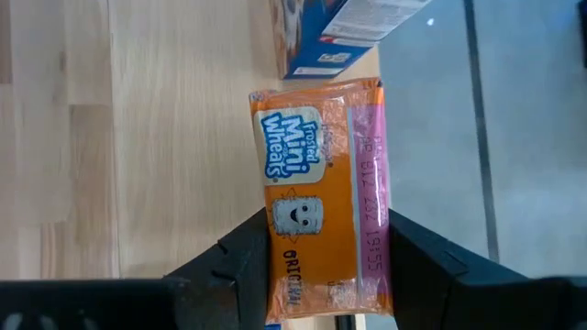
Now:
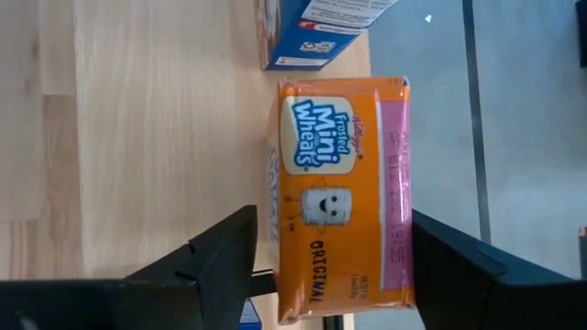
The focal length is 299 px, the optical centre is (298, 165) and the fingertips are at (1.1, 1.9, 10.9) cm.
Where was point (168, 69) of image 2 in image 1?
[194, 80]
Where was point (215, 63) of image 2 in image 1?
[237, 74]
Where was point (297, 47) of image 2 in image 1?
[315, 58]
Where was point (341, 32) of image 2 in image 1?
[357, 45]
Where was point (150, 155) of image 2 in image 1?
[179, 160]
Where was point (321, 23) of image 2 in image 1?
[340, 37]
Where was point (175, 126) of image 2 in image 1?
[201, 133]
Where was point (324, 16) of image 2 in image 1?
[343, 32]
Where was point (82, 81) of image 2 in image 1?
[117, 92]
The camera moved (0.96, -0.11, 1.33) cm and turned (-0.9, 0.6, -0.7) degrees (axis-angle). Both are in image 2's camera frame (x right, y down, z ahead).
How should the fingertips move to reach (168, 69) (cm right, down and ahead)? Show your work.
In image 1: (194, 80)
Lens distortion: small
With the camera's turn undone = (194, 80) rotated by (0.9, -0.6, 0.7) degrees = (191, 73)
Parallax in x = 191 - 168 = 23 px
Pixels from centre = 191 - 298 = -107 px
Depth = (focal length * move right - pixels from centre * move ahead) / parallax = (299 * 0.96 - (-107) * 1.33) / 23 = (287.04 - (-142.31)) / 23 = 429.35 / 23 = 18.7 cm
Right of the camera ~ -8.3 cm
Down from the camera ~ -6.1 cm
Offset = (right, down, depth) - fingertips = (-8.3, -6.1, 18.7) - (1.1, 1.9, 10.9) = (-9.4, -8.0, 7.8) cm
If I closed now, would that point be between the fingertips? no
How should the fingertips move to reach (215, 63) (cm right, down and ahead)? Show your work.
In image 1: (237, 74)
Lens distortion: small
With the camera's turn undone = (237, 74) rotated by (0.9, -0.6, 0.7) degrees = (235, 68)
Parallax in x = 235 - 215 = 20 px
Pixels from centre = 235 - 298 = -63 px
Depth = (focal length * move right - pixels from centre * move ahead) / parallax = (299 * 0.96 - (-63) * 1.33) / 20 = (287.04 - (-83.79)) / 20 = 370.83 / 20 = 18.5 cm
Right of the camera = (x - centre x) * depth / focal length = (215 - 298) * 18.5 / 299 = -5.1 cm
Down from the camera = (y - centre y) * depth / focal length = (63 - 165) * 18.5 / 299 = -6.3 cm
Offset = (right, down, depth) - fingertips = (-5.1, -6.3, 18.5) - (1.1, 1.9, 10.9) = (-6.2, -8.2, 7.6) cm
If I closed now, would that point be between the fingertips? no
